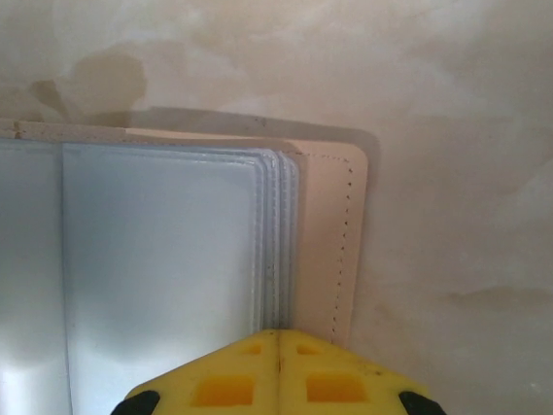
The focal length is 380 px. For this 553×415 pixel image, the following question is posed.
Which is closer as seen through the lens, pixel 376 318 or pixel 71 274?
pixel 376 318

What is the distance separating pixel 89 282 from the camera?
0.107 meters

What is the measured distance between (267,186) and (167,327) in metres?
0.047

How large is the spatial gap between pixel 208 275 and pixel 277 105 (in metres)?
0.045

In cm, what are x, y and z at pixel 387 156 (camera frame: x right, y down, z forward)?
(2.4, -1.1, 8.3)

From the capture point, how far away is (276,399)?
0.061m

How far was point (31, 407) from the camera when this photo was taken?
121 mm

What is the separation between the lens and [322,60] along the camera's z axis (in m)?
0.085

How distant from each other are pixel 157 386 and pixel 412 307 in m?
0.056

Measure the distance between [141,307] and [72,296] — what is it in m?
0.024

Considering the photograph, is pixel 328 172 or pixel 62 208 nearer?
pixel 328 172

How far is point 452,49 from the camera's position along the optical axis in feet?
0.250

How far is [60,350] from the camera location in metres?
0.116

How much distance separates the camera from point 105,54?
4.03 inches

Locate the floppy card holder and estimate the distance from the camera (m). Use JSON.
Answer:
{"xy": [162, 259], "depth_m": 0.098}

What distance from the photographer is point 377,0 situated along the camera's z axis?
0.260ft

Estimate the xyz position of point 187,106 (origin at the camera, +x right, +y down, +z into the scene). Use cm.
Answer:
(-2.3, -2.6, 9.7)

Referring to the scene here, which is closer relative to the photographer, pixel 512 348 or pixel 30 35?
pixel 512 348
